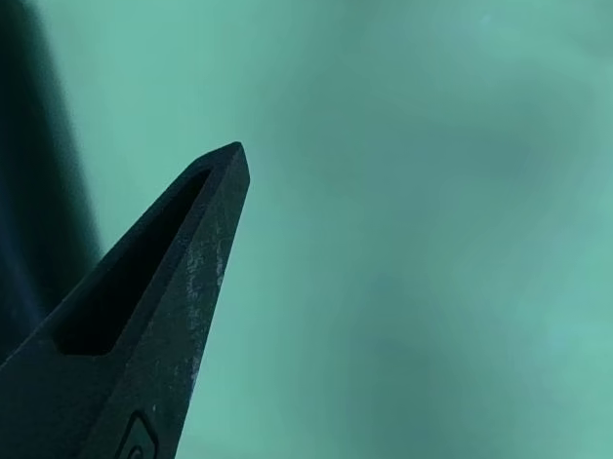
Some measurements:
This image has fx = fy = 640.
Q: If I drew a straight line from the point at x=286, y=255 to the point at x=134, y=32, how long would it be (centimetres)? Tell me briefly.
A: 12.7 cm
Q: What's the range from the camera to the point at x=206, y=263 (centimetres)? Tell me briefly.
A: Roughly 10.4 cm from the viewpoint.
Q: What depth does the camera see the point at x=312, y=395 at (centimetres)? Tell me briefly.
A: Looks like 26.8 cm.
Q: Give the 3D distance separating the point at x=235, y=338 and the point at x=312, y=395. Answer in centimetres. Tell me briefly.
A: Best guess: 4.0 cm.
